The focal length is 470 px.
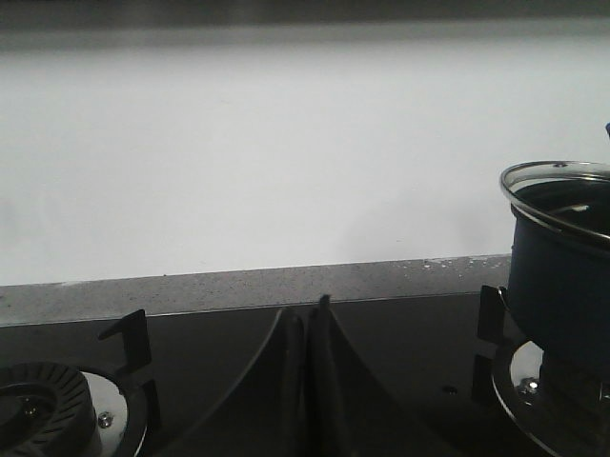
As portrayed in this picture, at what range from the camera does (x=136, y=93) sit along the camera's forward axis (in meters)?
0.490

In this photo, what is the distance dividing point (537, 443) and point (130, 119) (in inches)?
18.08

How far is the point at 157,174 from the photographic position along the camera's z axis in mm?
522

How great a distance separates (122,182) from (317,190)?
21.8cm

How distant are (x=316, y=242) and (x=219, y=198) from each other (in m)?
0.128

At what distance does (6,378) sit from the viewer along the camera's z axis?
33.8 centimetres

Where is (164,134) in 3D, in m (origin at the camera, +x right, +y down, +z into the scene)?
(-0.152, -0.081, 0.507)

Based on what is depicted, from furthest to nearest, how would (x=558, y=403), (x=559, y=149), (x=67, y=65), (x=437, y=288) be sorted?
1. (x=559, y=149)
2. (x=437, y=288)
3. (x=67, y=65)
4. (x=558, y=403)

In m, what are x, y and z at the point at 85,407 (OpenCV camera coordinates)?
(-0.146, 0.131, 0.314)

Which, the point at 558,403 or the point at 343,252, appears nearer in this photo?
the point at 558,403

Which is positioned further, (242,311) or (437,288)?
(437,288)

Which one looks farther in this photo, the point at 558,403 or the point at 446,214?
the point at 446,214

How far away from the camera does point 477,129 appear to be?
541 mm

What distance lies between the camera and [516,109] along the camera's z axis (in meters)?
0.538

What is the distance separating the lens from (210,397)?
0.370 metres

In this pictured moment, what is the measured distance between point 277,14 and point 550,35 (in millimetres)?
296

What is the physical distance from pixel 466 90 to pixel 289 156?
0.210 metres

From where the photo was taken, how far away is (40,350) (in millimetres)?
431

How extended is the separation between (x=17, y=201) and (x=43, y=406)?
27.7 cm

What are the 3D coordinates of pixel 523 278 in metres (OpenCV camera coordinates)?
(0.148, 0.047, 0.321)

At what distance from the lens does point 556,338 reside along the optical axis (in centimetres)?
29.8

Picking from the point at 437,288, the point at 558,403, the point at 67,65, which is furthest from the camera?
the point at 437,288

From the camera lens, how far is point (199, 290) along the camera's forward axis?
529mm
